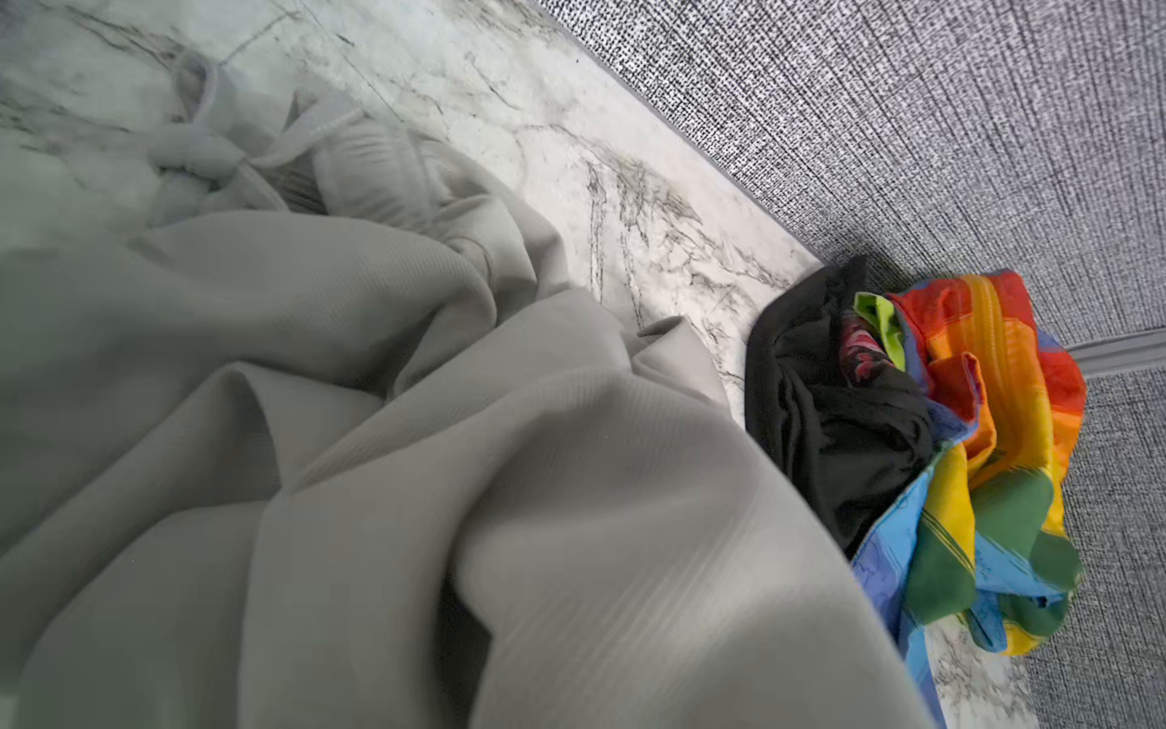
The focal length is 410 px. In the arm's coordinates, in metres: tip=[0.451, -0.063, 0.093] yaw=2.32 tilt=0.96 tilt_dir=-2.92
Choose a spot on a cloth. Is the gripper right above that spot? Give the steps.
Cloth: at (844, 438)
Spot straight below the gripper: (469, 573)
Error right in the image ≈ 0.240 m
Error up in the image ≈ 0.067 m
Image right, in the arm's axes = (cos(yaw), sin(yaw)) = (cos(2.32), sin(2.32)) = (-0.681, 0.732)
Image up, in the arm's axes = (-sin(yaw), cos(yaw)) = (-0.732, -0.681)
Move = error right × image right + error up × image up = 0.240 × (-0.681, 0.732) + 0.067 × (-0.732, -0.681) = (-0.212, 0.130) m
Goal = tip + move = (0.451, -0.063) + (-0.212, 0.130) = (0.239, 0.067) m
Distance to move = √((-0.212)² + 0.130²) = 0.249 m
Lined up (within 0.02 m)? 0.249 ≥ 0.02, so no
